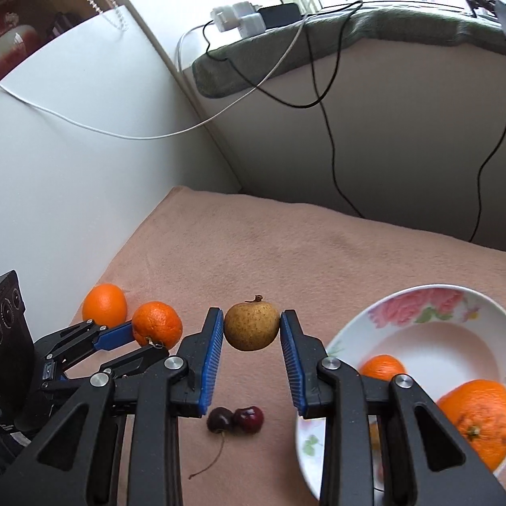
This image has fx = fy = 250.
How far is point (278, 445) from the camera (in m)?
0.150
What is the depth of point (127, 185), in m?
0.380
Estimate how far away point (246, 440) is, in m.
0.161
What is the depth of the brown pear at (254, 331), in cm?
12.5
